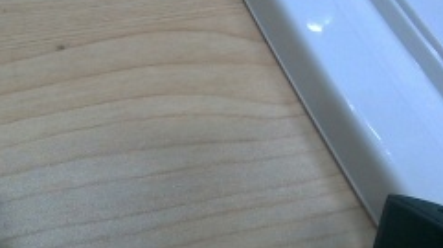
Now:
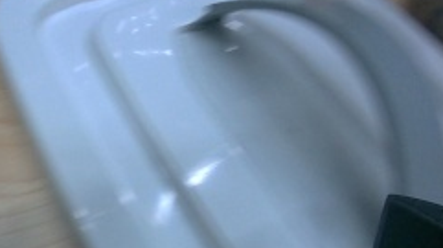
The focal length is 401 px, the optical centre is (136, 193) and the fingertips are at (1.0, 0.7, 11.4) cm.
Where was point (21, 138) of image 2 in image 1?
[268, 57]
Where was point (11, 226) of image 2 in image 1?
[266, 152]
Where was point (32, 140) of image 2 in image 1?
[281, 60]
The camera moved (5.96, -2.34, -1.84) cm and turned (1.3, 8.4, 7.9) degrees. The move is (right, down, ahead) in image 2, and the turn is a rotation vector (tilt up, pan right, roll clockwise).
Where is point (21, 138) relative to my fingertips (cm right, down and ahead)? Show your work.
In image 1: (268, 57)
Lens distortion: small
With the camera's turn undone = (268, 57) rotated by (-1.3, -8.4, -7.9) degrees = (187, 59)
Parallax in x = 187 − 21 = 166 px
Pixels from centre = 187 − 136 = 51 px
Depth = (focal length × move right − pixels from centre × move ahead) ÷ parallax = (401 × 5.96 − 51 × (-1.84)) ÷ 166 = (2389.96 − (-93.84)) ÷ 166 = 2483.8 ÷ 166 = 15.0 cm
Right of the camera = (x − centre x) × depth ÷ focal length = (21 − 136) × 15.0 ÷ 401 = -4.3 cm
Down from the camera = (y − centre y) × depth ÷ focal length = (138 − 193) × 15.0 ÷ 401 = -2.1 cm
From the fingertips = (right, down, depth) − fingertips = (-4.3, -2.1, 15.0) − (1.0, 0.7, 11.4) = (-5.3, -2.8, 3.6) cm
Between the fingers? no
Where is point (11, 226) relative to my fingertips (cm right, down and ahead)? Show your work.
In image 1: (266, 152)
Lens distortion: small
With the camera's turn undone = (266, 152) rotated by (-1.3, -8.4, -7.9) degrees = (198, 150)
Parallax in x = 198 − 11 = 187 px
Pixels from centre = 198 − 136 = 62 px
Depth = (focal length × move right − pixels from centre × move ahead) ÷ parallax = (401 × 5.96 − 62 × (-1.84)) ÷ 187 = (2389.96 − (-114.08)) ÷ 187 = 2504.04 ÷ 187 = 13.4 cm
Right of the camera = (x − centre x) × depth ÷ focal length = (11 − 136) × 13.4 ÷ 401 = -4.2 cm
Down from the camera = (y − centre y) × depth ÷ focal length = (226 − 193) × 13.4 ÷ 401 = 1.1 cm
From the fingertips = (right, down, depth) − fingertips = (-4.2, 1.1, 13.4) − (1.0, 0.7, 11.4) = (-5.2, 0.4, 2.0) cm
Between the fingers? no
